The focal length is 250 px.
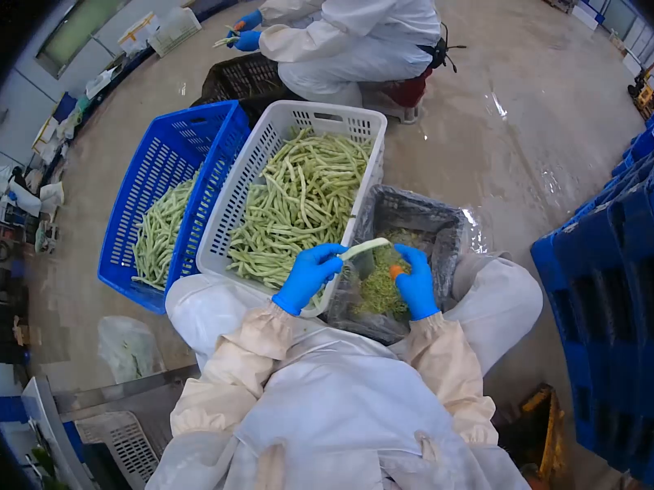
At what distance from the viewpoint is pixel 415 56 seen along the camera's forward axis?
1.879ft

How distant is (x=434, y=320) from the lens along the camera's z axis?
361mm

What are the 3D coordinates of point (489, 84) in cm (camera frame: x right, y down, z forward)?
(73.5, -77.4, 81.4)

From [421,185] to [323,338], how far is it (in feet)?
2.15

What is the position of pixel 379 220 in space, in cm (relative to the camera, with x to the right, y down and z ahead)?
(16.1, -7.7, 76.7)

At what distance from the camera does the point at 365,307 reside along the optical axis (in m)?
0.74

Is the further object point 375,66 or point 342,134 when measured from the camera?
point 342,134

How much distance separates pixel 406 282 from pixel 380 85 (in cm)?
73.0

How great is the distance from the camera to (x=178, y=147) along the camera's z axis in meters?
0.88

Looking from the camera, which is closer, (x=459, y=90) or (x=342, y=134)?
(x=342, y=134)

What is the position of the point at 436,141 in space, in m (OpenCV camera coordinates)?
(0.413, -0.408, 0.844)

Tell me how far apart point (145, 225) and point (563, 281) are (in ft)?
4.69

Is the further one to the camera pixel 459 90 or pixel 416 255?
pixel 459 90

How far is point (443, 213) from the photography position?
0.64 m

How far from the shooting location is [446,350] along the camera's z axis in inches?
13.49

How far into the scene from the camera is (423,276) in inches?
16.04

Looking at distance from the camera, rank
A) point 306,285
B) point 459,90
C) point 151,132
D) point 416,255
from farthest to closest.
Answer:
point 459,90 > point 151,132 > point 416,255 > point 306,285

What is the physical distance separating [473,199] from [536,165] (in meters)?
0.34

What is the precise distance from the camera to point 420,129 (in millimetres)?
858

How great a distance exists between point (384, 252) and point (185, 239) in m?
0.58

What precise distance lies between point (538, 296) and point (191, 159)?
1.26 meters

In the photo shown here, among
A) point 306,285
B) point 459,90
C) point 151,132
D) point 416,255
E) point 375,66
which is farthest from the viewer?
point 459,90

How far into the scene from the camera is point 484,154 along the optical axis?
784mm
